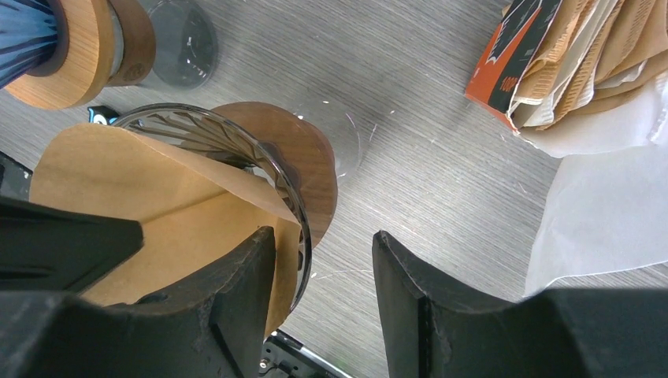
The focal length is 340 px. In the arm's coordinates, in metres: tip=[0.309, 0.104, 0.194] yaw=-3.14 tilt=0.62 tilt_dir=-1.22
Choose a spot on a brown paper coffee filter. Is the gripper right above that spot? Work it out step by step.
Brown paper coffee filter: pixel (109, 173)
Going straight down, the gripper lands at: (322, 234)
Error right in the image ≈ -0.081 m
Error up in the image ≈ 0.029 m
Image right, in the arm's axes = (cos(yaw), sin(yaw)) = (cos(-3.14), sin(-3.14)) = (-1.000, -0.002)
Image up, in the arm's axes = (-sin(yaw), cos(yaw)) = (0.002, -1.000)
Move = error right · image right + error up · image up = -0.081 · (-1.000, -0.002) + 0.029 · (0.002, -1.000) = (0.081, -0.029) m
Goal = tip + move = (0.309, 0.104) + (0.081, -0.029) = (0.390, 0.075) m
Distance to move = √(0.081² + (-0.029)²) = 0.086 m
Lined up (within 0.02 m)? 0.086 ≥ 0.02, so no
